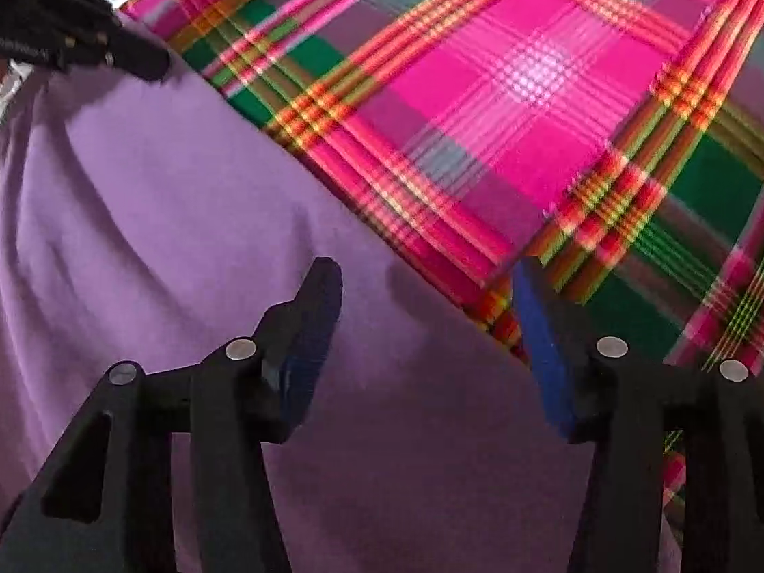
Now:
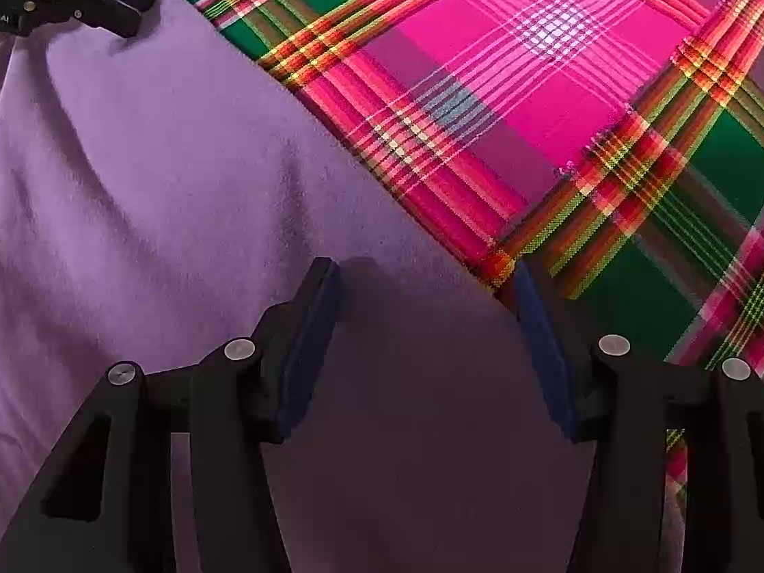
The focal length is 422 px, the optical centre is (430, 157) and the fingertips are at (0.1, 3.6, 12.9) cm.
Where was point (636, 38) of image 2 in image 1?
[615, 72]
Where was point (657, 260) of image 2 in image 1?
[641, 288]
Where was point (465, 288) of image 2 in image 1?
[461, 327]
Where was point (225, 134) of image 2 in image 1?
[241, 199]
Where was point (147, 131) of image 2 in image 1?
[170, 198]
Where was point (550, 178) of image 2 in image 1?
[535, 222]
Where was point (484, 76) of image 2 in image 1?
[471, 129]
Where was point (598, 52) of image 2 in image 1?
[577, 92]
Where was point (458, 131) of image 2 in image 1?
[449, 184]
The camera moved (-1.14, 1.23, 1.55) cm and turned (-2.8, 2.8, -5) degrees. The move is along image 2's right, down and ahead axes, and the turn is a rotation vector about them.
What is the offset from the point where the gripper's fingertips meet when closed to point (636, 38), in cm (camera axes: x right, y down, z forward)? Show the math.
Match in image 1: (615, 72)
Lens distortion: too large to triangulate
Estimated depth ≈ 17.0 cm
Right of the camera ≈ 9.3 cm
Down from the camera ≈ -5.4 cm
Offset = (right, down, depth) - fingertips = (9.3, -5.4, 17.0) - (0.1, 3.6, 12.9) = (9.2, -9.0, 4.1) cm
Is that point where the fingertips would close? no
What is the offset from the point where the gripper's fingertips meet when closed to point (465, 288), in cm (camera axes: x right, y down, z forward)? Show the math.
Match in image 1: (461, 327)
Lens distortion: small
Corrected for the turn = (461, 327) rotated by (2.8, -2.8, 5) degrees = (426, 304)
Parallax in x = 426 - 465 = -39 px
Pixels from centre = 426 - 430 = -4 px
Depth = (focal length · move right - pixels from centre · move ahead) / parallax = (422 · (-1.14) - (-4) · 1.55) / (-39) = (-481.08 - (-6.2)) / (-39) = -474.88 / (-39) = 12.2 cm
Right of the camera = (x - centre x) · depth / focal length = (465 - 430) · 12.2 / 422 = 1.0 cm
Down from the camera = (y - centre y) · depth / focal length = (288 - 157) · 12.2 / 422 = 3.8 cm
Offset = (right, down, depth) - fingertips = (1.0, 3.8, 12.2) - (0.1, 3.6, 12.9) = (0.9, 0.2, -0.7) cm
Is that point where the fingertips would close? yes
